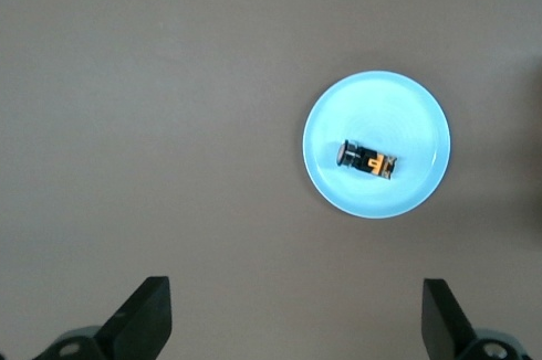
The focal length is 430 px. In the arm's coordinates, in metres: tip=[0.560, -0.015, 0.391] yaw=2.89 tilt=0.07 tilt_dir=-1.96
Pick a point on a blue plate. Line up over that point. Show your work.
Blue plate: at (382, 110)
Spot straight below the gripper: (313, 183)
Error right in the picture ≈ 0.090 m
Error up in the picture ≈ 0.090 m
Picture right, in the arm's axes = (cos(yaw), sin(yaw)) = (cos(2.89), sin(2.89)) = (-0.969, 0.249)
Picture up, in the arm's axes = (-sin(yaw), cos(yaw)) = (-0.249, -0.969)
Move = error right × picture right + error up × picture up = 0.090 × (-0.969, 0.249) + 0.090 × (-0.249, -0.969) = (-0.110, -0.065) m
Target = tip + move = (0.560, -0.015) + (-0.110, -0.065) = (0.450, -0.080) m
Distance to move = √((-0.110)² + (-0.065)²) = 0.128 m
Lined up before moving (within 0.02 m)? 0.128 ≥ 0.02, so no
